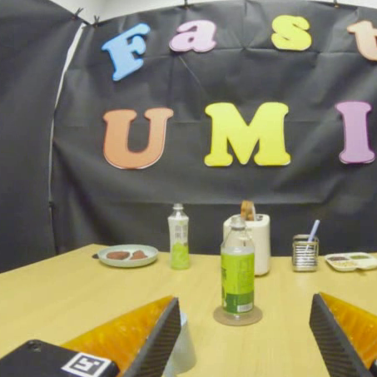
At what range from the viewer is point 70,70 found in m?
1.253

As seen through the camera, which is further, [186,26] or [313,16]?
[186,26]

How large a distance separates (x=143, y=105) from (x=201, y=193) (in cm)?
51.7

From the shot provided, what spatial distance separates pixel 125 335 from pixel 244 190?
931 millimetres

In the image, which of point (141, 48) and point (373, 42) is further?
point (141, 48)

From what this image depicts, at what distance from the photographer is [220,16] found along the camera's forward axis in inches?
40.17

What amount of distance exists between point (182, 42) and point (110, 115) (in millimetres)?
510

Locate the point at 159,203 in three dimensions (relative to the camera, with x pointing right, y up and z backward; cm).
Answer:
(-11.9, -6.8, -108.0)

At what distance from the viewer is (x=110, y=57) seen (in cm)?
119.3

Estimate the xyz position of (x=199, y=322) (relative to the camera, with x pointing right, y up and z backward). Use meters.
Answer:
(0.007, -0.288, -0.448)

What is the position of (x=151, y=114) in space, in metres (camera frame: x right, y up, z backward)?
(-0.169, 0.361, -1.113)

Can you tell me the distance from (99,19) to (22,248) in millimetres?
1516

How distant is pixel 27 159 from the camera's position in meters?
1.120

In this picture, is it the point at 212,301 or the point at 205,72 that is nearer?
the point at 212,301

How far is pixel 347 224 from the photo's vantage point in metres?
0.870

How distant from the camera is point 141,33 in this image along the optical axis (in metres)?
1.142

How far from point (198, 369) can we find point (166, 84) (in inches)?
45.16

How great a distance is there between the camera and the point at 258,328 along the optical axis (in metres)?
0.406

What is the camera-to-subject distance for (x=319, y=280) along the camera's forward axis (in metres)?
0.594

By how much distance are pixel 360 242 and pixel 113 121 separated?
3.929ft

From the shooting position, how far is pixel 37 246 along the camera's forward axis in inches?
44.60
